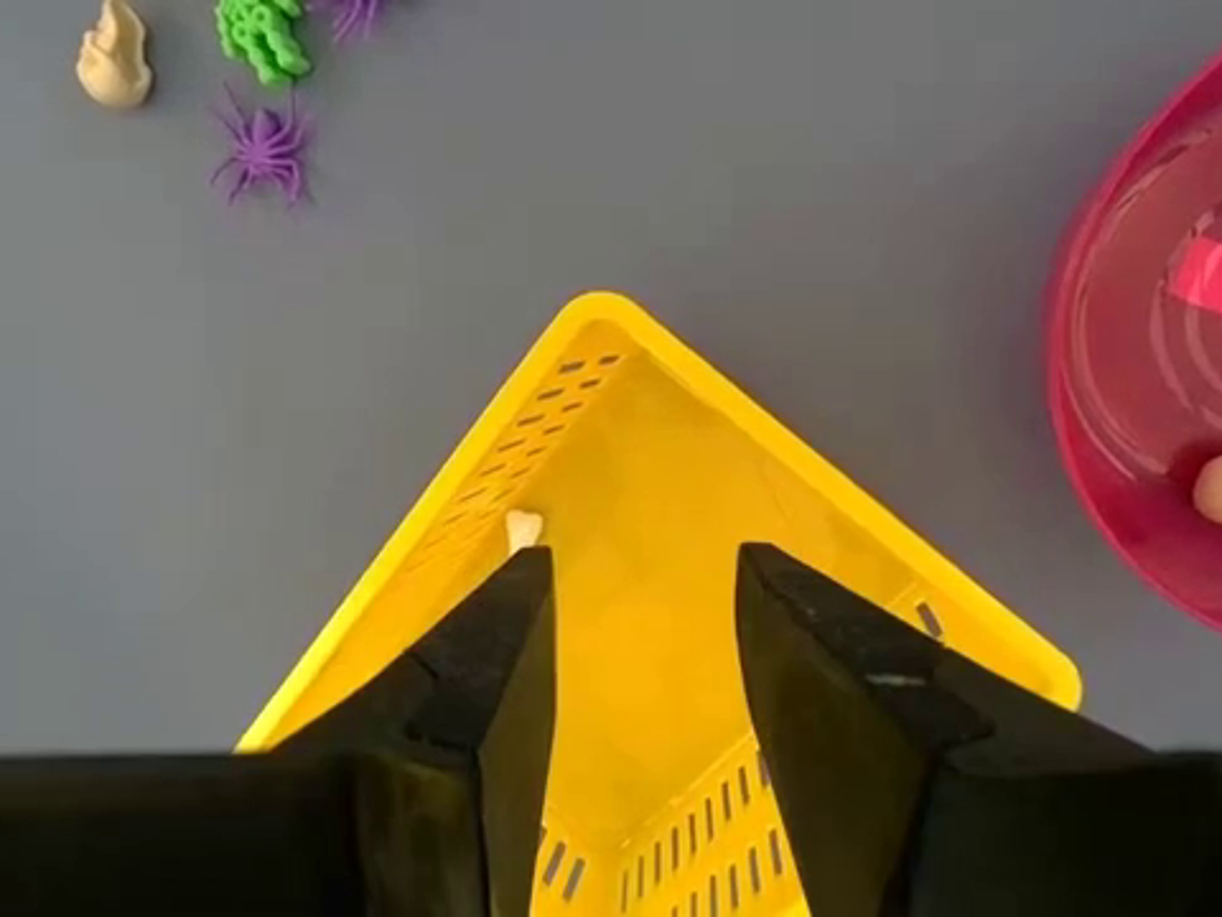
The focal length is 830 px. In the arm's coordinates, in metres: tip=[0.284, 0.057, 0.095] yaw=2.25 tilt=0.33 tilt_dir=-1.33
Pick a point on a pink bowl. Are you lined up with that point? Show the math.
Pink bowl: at (1220, 243)
Where the gripper would land: (727, 447)
Offset right in the image ≈ 0.095 m
Offset up in the image ≈ 0.048 m
Image right, in the arm's axes = (cos(yaw), sin(yaw)) = (cos(2.25), sin(2.25)) = (-0.628, 0.778)
Image up, in the arm's axes = (-sin(yaw), cos(yaw)) = (-0.778, -0.628)
Move = offset right × image right + offset up × image up = 0.095 × (-0.628, 0.778) + 0.048 × (-0.778, -0.628) = (-0.097, 0.044) m
Goal = tip + move = (0.284, 0.057) + (-0.097, 0.044) = (0.187, 0.101) m
Length of the move = √((-0.097)² + 0.044²) = 0.107 m
Lined up (within 0.02 m)? 0.107 ≥ 0.02, so no
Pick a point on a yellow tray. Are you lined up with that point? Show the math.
Yellow tray: at (622, 444)
Where the gripper would land: (727, 447)
Offset right in the image ≈ -0.025 m
Offset up in the image ≈ -0.001 m
Image right, in the arm's axes = (cos(yaw), sin(yaw)) = (cos(2.25), sin(2.25)) = (-0.628, 0.778)
Image up, in the arm's axes = (-sin(yaw), cos(yaw)) = (-0.778, -0.628)
Move = offset right × image right + offset up × image up = -0.025 × (-0.628, 0.778) + (-0.001) × (-0.778, -0.628) = (0.016, -0.019) m
Goal = tip + move = (0.284, 0.057) + (0.016, -0.019) = (0.300, 0.038) m
Length of the move = √(0.016² + (-0.019)²) = 0.025 m
Lined up (within 0.02 m)? 0.025 ≥ 0.02, so no
